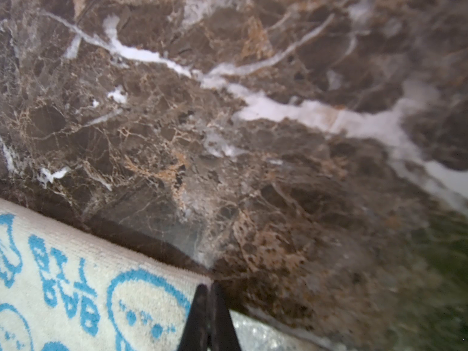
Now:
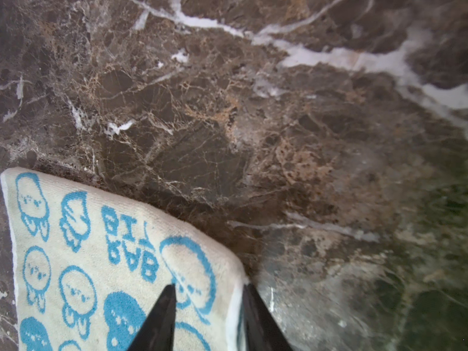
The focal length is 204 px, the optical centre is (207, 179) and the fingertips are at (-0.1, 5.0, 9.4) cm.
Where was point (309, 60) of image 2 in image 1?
[273, 113]
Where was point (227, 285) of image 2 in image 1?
out of view
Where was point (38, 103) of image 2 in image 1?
out of view
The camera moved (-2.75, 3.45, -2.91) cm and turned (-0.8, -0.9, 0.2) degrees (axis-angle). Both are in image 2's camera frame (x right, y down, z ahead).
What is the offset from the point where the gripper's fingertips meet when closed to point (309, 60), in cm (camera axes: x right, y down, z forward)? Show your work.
Same point in image 1: (273, 113)
Lens distortion: small
With the camera's turn undone = (273, 113) rotated by (0.8, 0.9, -0.2) degrees = (277, 109)
Parallax in y = 109 − 60 = 49 px
Pixels from centre = 109 − 179 = -70 px
Depth = (focal length × move down − pixels from centre × move ahead) ÷ parallax = (204 × 3.45 − (-70) × (-2.91)) ÷ 49 = (703.8 − 203.7) ÷ 49 = 500.1 ÷ 49 = 10.2 cm
Right of the camera ≈ 5.1 cm
Down from the camera ≈ -5.6 cm
Offset = (right, down, depth) − fingertips = (5.1, -5.6, 10.2) − (-0.1, 5.0, 9.4) = (5.2, -10.6, 0.8) cm
Between the fingers? no
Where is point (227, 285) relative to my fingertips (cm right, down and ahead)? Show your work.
Same point in image 1: out of view, so can't triangulate
Depth ≈ 12.5 cm
Right of the camera ≈ 1.2 cm
Down from the camera ≈ 6.0 cm
Offset = (right, down, depth) − fingertips = (1.2, 6.0, 12.5) − (-0.1, 5.0, 9.4) = (1.3, 1.0, 3.1) cm
Between the fingers? no
